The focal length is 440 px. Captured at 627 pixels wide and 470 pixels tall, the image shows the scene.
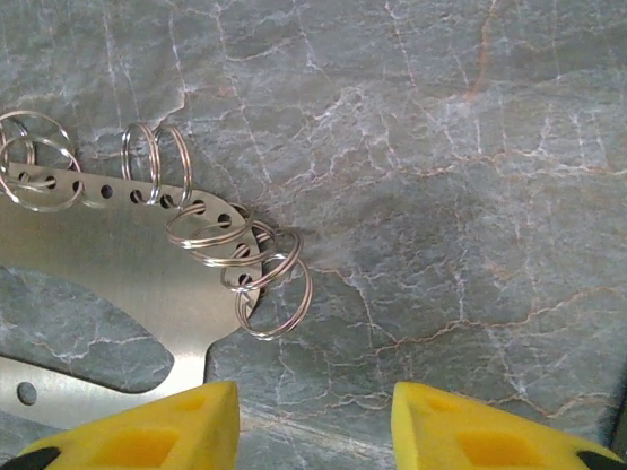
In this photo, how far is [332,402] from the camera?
120 mm

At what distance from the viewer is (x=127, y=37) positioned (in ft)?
0.42

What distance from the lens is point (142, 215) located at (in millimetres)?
130

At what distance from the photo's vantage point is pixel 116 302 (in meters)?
0.13

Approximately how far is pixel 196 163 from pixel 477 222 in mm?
77

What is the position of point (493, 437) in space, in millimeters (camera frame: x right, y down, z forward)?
(29, 33, 71)

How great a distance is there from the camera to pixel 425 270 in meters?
0.11

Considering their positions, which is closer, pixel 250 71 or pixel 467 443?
pixel 467 443

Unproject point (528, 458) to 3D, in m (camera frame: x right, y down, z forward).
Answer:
(0.032, 0.034, 0.066)

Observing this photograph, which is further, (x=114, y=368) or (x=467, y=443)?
(x=114, y=368)

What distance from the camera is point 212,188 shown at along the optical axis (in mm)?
124

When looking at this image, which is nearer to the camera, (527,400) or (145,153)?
(527,400)

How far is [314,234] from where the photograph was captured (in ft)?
0.39

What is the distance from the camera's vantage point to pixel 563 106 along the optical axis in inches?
4.02

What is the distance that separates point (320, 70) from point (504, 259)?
67 millimetres

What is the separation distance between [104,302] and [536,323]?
0.399 ft

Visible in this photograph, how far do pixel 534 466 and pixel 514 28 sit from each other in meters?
0.09
